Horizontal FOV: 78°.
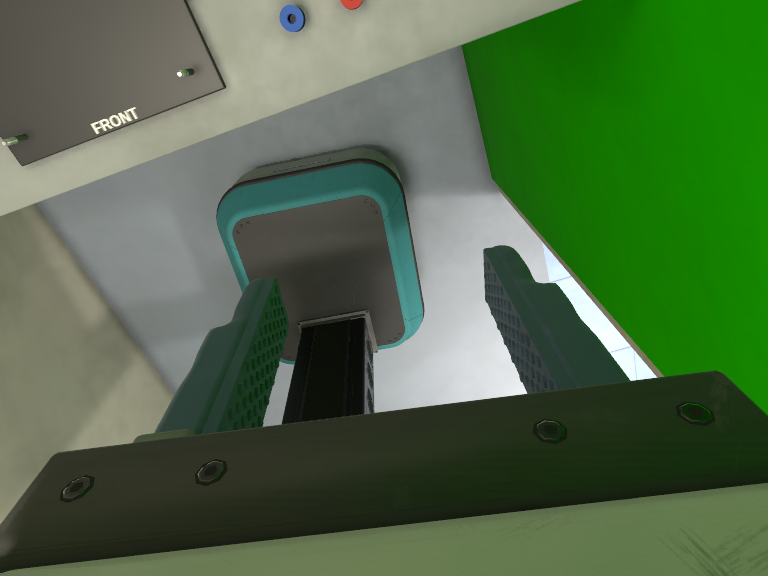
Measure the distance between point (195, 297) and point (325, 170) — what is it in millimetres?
650

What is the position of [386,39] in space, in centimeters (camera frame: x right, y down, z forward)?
(0.2, -19.9, 37.9)

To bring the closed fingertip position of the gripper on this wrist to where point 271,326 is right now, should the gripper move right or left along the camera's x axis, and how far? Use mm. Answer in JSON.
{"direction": "left", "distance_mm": 34}

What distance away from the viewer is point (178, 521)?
0.064 meters

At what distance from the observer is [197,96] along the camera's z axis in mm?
389

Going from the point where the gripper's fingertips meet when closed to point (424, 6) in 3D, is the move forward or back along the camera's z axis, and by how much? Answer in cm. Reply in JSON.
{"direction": "forward", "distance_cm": 20.5}

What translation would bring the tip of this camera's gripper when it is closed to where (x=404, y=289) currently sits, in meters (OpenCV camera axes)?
(0.051, 0.004, 0.995)

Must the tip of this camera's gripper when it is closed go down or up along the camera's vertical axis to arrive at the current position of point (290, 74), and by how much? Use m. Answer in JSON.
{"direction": "up", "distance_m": 0.175}

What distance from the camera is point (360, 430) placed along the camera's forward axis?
0.243 ft

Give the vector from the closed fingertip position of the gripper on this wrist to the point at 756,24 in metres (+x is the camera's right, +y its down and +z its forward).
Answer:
(0.210, -0.148, 0.103)

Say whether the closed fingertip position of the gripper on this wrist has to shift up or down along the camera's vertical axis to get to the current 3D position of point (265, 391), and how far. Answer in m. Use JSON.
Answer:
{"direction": "down", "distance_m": 0.029}

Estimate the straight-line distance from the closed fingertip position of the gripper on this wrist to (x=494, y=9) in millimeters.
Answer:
314

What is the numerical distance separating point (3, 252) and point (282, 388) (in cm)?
86.2

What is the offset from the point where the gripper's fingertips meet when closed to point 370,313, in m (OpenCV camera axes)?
(-0.033, 0.064, 1.012)

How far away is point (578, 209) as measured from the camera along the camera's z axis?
2.184 ft

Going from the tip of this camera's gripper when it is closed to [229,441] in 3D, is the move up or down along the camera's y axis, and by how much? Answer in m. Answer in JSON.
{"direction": "down", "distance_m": 0.025}

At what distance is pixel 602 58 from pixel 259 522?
1.715 ft

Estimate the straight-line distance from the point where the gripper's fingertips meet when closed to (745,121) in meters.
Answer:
0.285

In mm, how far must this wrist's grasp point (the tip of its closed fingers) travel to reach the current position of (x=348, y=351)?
892

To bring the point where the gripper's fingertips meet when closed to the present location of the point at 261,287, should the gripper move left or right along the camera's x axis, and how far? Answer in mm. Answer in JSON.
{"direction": "left", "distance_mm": 39}
